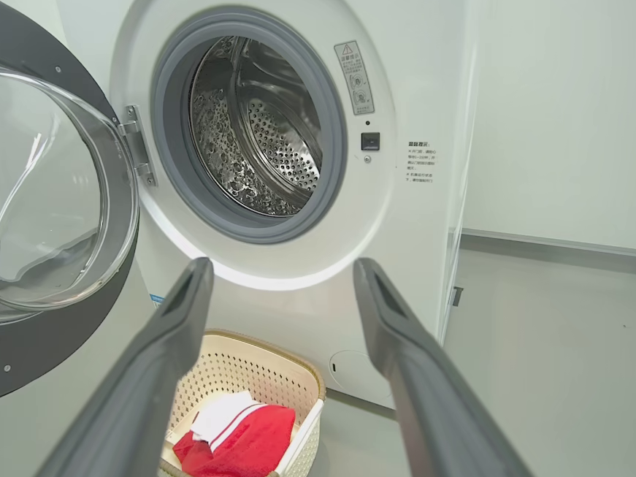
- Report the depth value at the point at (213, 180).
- 61.5 centimeters
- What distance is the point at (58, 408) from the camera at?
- 65.6 centimeters
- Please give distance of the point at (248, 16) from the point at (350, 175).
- 23.1 centimeters
